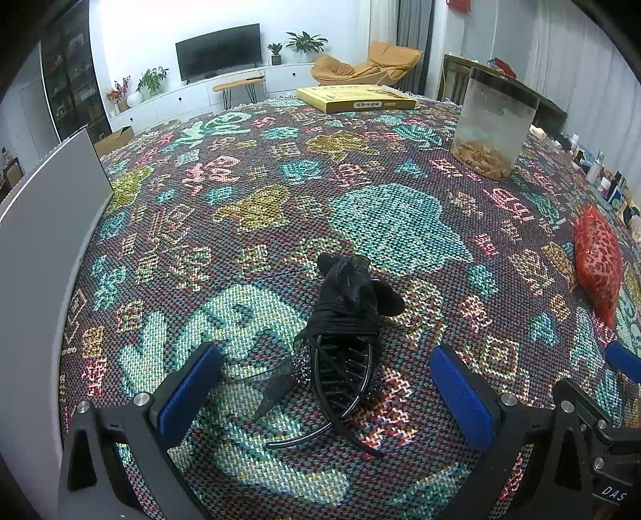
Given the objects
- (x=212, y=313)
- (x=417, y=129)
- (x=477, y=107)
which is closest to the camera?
(x=212, y=313)

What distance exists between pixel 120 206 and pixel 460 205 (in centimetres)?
33.1

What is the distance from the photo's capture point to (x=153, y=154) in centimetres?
26.0

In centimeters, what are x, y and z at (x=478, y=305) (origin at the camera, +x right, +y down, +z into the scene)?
(9.1, 1.8, 12.5)

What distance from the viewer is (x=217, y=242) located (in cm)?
15.3

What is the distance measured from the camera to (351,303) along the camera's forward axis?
0.095 metres

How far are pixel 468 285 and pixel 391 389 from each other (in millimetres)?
81

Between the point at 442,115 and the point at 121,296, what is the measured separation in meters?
0.527

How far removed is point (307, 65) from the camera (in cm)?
186.2

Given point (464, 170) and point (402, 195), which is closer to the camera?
point (402, 195)

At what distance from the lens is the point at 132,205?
187 millimetres

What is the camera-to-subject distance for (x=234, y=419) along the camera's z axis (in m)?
0.092

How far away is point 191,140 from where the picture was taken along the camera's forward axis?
0.274 metres

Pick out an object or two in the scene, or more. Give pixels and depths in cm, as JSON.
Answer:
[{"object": "patterned tablecloth", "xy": [248, 208], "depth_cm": 17.3}]

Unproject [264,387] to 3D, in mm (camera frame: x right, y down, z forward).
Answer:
(-27, 51, 102)

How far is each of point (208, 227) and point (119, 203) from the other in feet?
0.487

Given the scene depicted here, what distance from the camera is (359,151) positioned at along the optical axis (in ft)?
0.751

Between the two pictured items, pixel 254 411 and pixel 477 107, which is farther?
pixel 477 107
